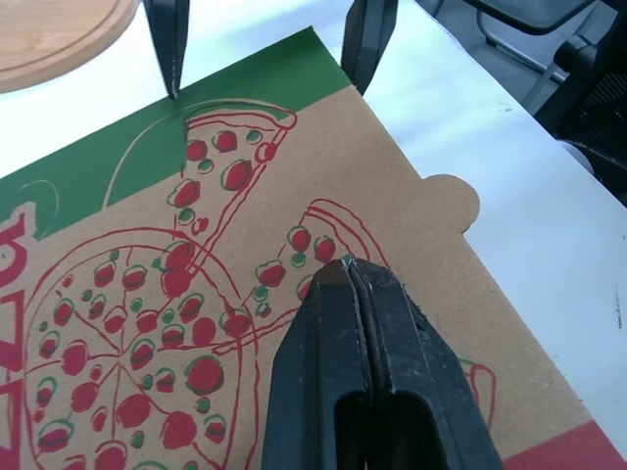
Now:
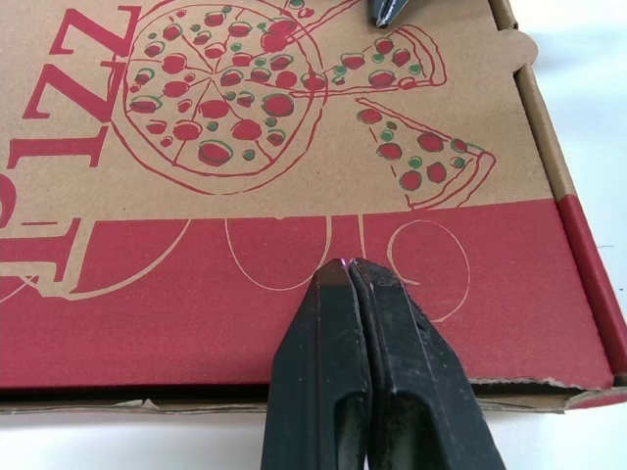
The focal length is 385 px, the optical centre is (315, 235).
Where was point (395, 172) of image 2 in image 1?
hidden
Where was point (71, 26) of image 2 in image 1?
out of view
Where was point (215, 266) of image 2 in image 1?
out of view
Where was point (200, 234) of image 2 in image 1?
out of view
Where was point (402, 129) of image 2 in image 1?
hidden
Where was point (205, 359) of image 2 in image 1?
out of view
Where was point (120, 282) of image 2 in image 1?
out of view
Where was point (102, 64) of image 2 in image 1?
out of view
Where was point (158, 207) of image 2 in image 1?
out of view
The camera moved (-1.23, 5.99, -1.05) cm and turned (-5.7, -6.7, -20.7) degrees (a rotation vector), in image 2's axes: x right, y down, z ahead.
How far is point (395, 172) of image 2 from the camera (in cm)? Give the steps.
In image 1: hidden, so can't triangulate
Depth ≈ 11.8 cm
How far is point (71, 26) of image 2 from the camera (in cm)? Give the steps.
In image 1: out of view, so can't triangulate
Depth ≈ 15.5 cm
